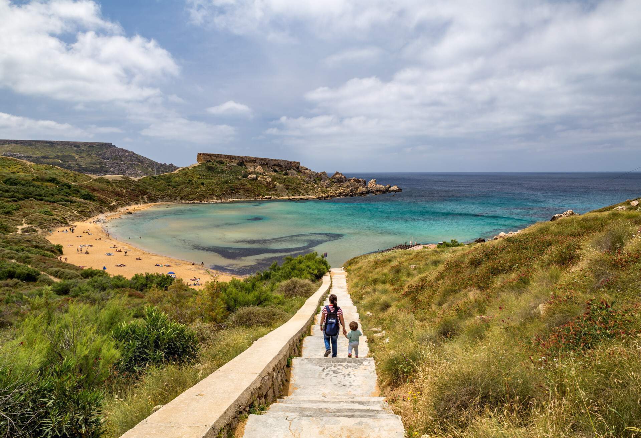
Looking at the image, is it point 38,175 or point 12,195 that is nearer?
point 12,195

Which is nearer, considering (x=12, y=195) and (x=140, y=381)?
(x=140, y=381)

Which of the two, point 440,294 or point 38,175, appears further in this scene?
point 38,175

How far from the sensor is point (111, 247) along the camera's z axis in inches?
1412

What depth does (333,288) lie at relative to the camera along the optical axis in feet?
55.6

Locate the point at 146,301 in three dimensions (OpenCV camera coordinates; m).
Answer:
(-8.12, 3.86, 13.49)

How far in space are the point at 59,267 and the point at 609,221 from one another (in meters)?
31.5

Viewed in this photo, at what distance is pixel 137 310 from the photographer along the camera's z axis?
11.0 metres

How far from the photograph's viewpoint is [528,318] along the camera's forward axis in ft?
17.6

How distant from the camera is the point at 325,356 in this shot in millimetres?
7234

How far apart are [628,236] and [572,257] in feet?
3.96

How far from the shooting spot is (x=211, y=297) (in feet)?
32.3

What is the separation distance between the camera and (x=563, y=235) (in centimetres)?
1002

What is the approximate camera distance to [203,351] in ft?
21.0

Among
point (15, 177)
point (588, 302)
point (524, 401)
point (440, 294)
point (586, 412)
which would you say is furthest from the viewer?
point (15, 177)

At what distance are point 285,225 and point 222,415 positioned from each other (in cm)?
5330

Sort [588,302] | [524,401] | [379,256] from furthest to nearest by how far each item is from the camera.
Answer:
[379,256], [588,302], [524,401]

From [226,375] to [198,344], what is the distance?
253cm

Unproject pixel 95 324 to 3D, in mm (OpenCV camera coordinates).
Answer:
(-4782, 2237, 6141)

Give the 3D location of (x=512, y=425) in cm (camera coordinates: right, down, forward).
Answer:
(169, 182, 255)

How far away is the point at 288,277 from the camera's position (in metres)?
18.7

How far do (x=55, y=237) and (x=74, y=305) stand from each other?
143ft

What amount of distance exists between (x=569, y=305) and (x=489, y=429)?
345 cm
